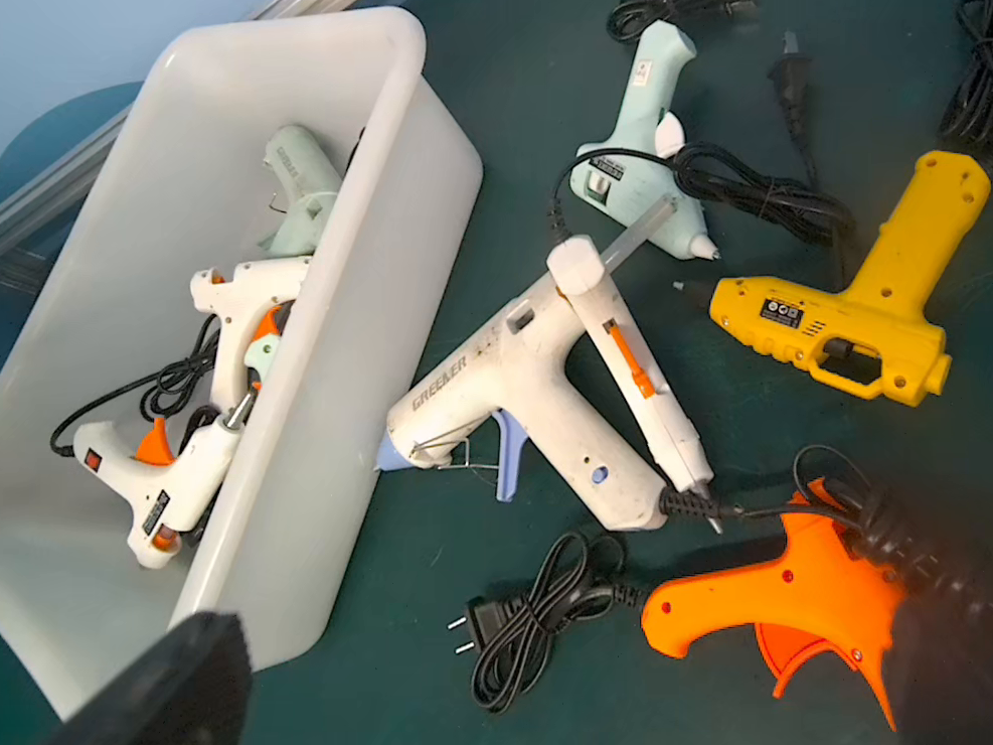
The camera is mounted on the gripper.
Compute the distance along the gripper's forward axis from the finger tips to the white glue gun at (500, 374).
25.6 cm.
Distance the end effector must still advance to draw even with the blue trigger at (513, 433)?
25.5 cm.
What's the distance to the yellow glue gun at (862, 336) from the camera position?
30.8 cm.
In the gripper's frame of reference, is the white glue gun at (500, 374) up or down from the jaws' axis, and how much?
Down 13.0 cm.
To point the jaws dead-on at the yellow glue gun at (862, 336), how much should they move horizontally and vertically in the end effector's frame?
Right 14.0 cm and down 7.4 cm.
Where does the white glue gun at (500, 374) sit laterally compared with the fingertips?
Left 3.1 cm.
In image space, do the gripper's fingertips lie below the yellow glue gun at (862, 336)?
Yes.
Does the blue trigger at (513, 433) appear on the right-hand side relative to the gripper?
No.
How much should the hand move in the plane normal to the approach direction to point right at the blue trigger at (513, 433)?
Left 2.4 cm and down 16.9 cm.
